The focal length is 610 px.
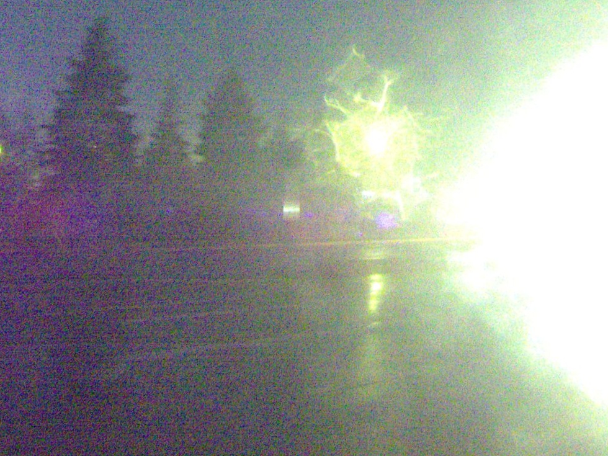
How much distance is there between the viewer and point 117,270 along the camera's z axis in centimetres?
1253

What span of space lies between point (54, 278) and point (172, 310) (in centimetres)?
406

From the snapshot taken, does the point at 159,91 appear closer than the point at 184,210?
No

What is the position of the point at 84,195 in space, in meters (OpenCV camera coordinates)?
(-9.35, -1.34, 25.01)

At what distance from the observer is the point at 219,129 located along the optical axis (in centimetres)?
3966

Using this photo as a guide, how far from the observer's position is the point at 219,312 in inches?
339

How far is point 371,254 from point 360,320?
819 centimetres

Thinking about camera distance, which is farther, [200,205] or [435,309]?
[200,205]

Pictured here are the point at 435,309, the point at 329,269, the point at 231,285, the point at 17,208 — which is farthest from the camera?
the point at 17,208

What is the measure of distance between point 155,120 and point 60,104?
7315 mm

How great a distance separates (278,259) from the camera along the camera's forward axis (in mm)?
14433

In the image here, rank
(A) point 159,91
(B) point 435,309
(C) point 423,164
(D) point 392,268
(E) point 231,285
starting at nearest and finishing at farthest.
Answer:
1. (B) point 435,309
2. (E) point 231,285
3. (D) point 392,268
4. (A) point 159,91
5. (C) point 423,164

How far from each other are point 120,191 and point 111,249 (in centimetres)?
1107

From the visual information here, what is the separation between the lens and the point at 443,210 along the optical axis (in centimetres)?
4335

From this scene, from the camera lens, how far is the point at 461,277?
13.0 meters

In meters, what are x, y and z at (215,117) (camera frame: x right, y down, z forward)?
(-5.88, -7.04, 39.99)

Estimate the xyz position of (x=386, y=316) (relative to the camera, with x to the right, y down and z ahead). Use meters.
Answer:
(1.07, 1.13, 8.43)

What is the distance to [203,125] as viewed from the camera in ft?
132

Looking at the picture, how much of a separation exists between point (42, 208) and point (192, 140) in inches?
723

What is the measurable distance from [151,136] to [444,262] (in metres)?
24.3

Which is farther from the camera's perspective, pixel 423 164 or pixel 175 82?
pixel 423 164

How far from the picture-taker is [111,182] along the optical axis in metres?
25.1

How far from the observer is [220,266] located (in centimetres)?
1425
